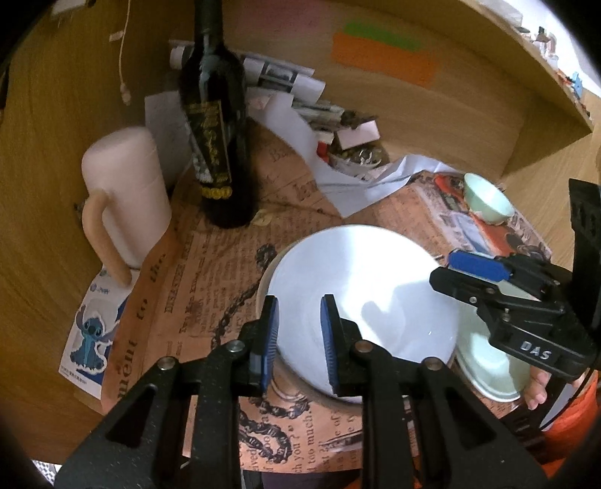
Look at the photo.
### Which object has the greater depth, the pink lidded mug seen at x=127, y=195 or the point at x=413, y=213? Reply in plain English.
In this photo, of the pink lidded mug seen at x=127, y=195 and the point at x=413, y=213, the more distant one is the point at x=413, y=213.

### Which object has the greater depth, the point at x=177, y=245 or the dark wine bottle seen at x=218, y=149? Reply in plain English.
In this photo, of the point at x=177, y=245 and the dark wine bottle seen at x=218, y=149, the more distant one is the point at x=177, y=245.

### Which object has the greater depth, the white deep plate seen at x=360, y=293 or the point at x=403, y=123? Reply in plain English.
In this photo, of the white deep plate seen at x=360, y=293 and the point at x=403, y=123, the more distant one is the point at x=403, y=123.

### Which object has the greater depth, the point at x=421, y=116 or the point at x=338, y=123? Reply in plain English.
In this photo, of the point at x=421, y=116 and the point at x=338, y=123, the more distant one is the point at x=421, y=116.

